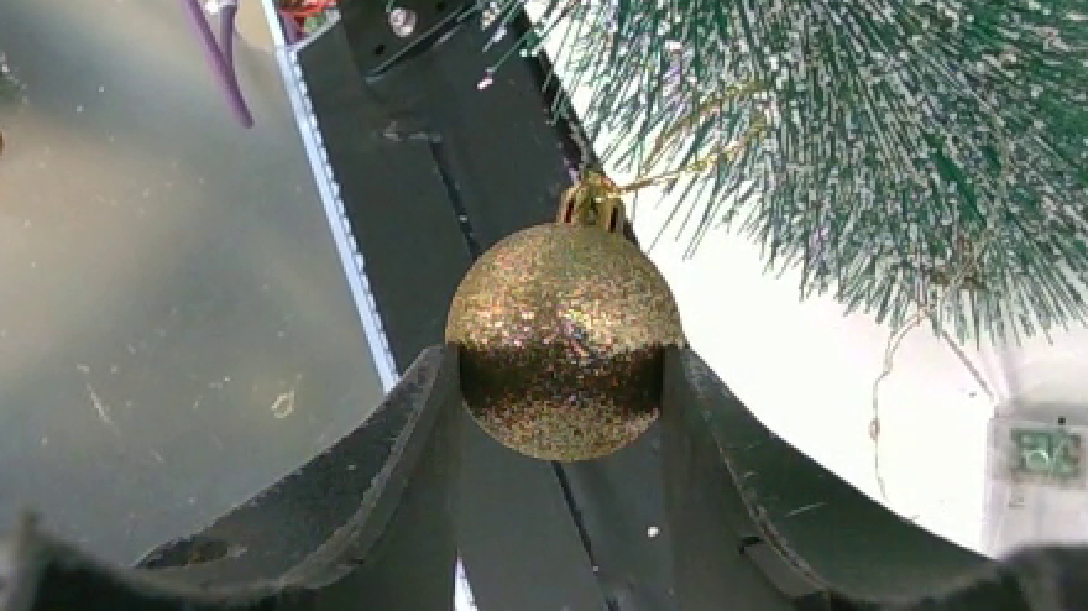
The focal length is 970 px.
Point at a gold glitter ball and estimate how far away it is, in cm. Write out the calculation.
Pixel: (565, 322)
Edge pixels: (533, 227), (600, 455)
Apparent size = √((600 - 533)² + (455 - 227)²) = 238 px
Physical size ≈ 3.8 cm
Distance from the camera = focal length · physical size / apparent size = 970 · 3.8 / 238 = 15.5 cm
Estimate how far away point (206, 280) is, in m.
0.53
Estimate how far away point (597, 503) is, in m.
0.40
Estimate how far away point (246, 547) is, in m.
0.07
